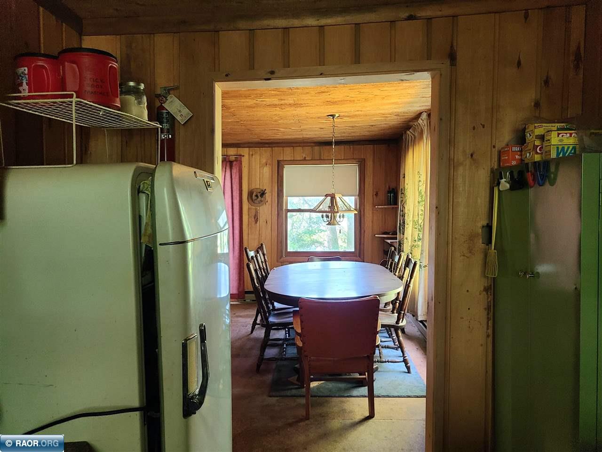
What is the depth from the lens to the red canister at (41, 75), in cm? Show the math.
Opposite edges: (15, 75), (61, 75)
Actual size parallel to the image plane ≈ 13.2 cm
Apparent size = 61 - 15 = 46 px
Focal length ≈ 450 px
Distance = focal length × actual size / apparent size = 450 × 13.2 / 46 = 129.1 cm
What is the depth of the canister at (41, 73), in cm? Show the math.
Opposite edges: (15, 76), (61, 76)
Actual size parallel to the image plane ≈ 13.2 cm
Apparent size = 61 - 15 = 46 px
Distance = focal length × actual size / apparent size = 450 × 13.2 / 46 = 129.1 cm
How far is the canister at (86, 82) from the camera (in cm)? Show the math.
Opposite edges: (62, 78), (119, 78)
Actual size parallel to the image plane ≈ 16.6 cm
Apparent size = 119 - 62 = 57 px
Distance = focal length × actual size / apparent size = 450 × 16.6 / 57 = 131.1 cm
